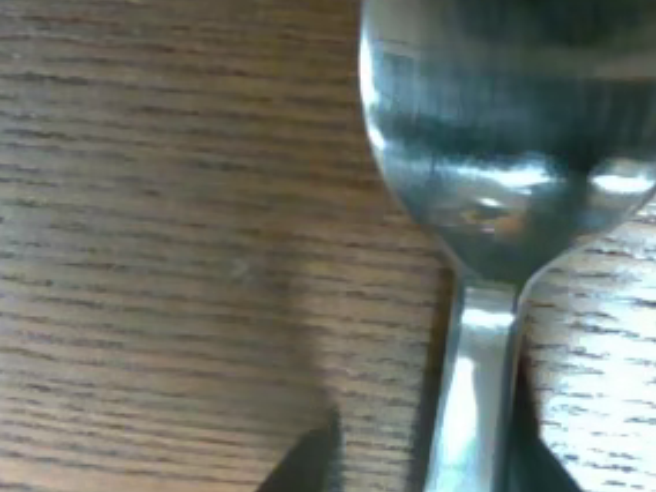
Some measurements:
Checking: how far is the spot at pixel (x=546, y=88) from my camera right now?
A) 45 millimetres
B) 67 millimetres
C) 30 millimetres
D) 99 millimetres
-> B
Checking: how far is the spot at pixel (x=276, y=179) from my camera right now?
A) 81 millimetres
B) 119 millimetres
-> A
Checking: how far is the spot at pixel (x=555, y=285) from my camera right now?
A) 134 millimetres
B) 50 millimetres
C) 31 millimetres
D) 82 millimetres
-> D
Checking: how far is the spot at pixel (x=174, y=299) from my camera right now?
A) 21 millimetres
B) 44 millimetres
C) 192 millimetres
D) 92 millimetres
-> D
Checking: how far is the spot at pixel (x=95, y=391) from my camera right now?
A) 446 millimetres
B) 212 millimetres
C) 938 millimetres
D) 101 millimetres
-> D
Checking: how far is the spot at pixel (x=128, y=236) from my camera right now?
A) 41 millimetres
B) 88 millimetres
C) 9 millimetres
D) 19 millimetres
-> B
